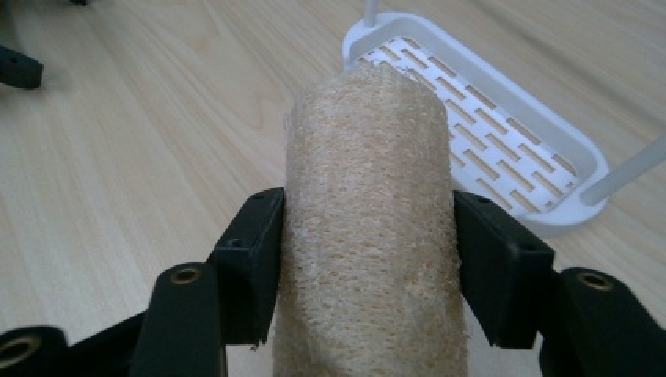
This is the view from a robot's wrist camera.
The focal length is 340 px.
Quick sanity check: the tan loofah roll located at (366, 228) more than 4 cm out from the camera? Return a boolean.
True

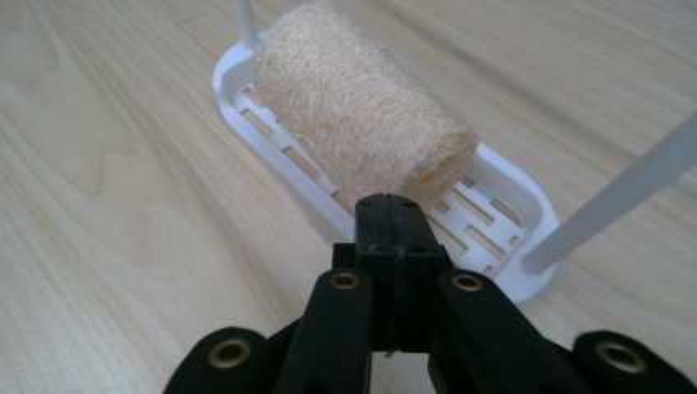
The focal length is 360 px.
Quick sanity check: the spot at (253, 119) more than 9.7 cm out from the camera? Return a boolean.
True

